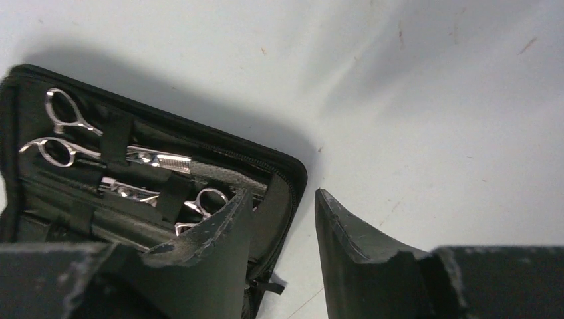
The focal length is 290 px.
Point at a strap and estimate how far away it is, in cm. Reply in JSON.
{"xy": [118, 126], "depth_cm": 18.8}
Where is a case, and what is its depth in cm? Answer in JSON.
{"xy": [59, 211], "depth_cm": 22.7}
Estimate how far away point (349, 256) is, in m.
0.068
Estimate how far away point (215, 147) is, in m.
0.187
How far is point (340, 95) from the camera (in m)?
0.175
